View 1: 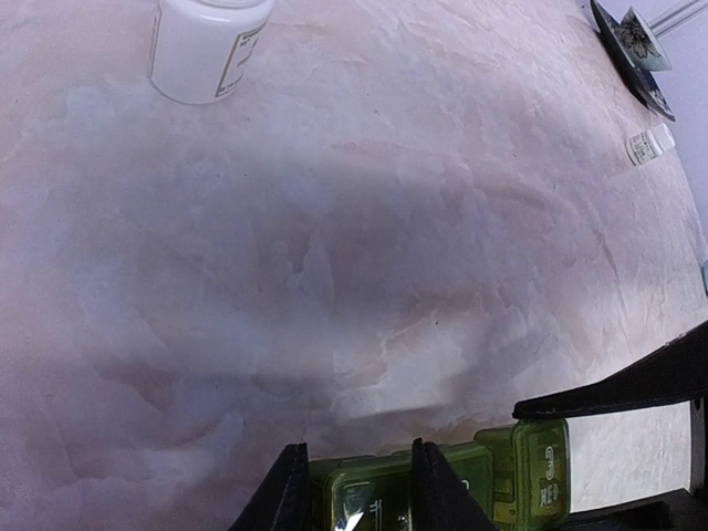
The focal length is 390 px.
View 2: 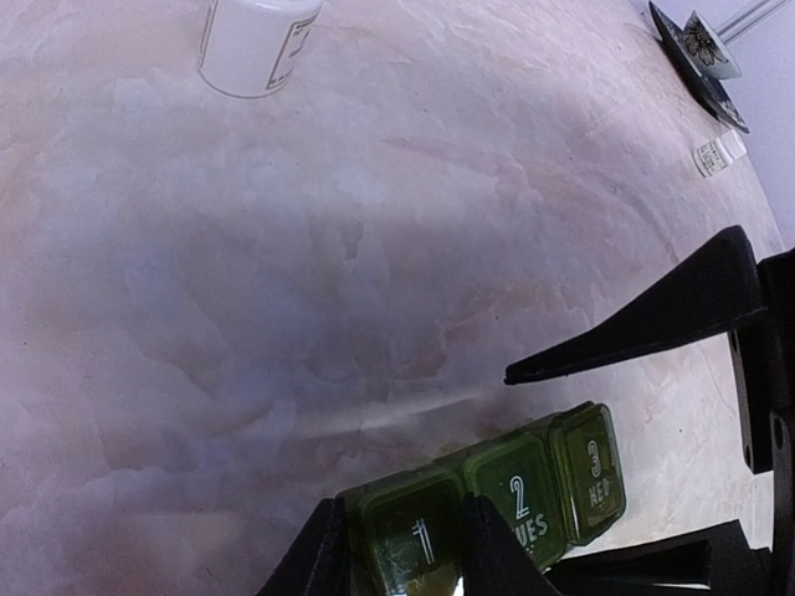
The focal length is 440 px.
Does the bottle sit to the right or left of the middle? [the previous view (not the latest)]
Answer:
left
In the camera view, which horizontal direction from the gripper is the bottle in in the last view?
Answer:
left
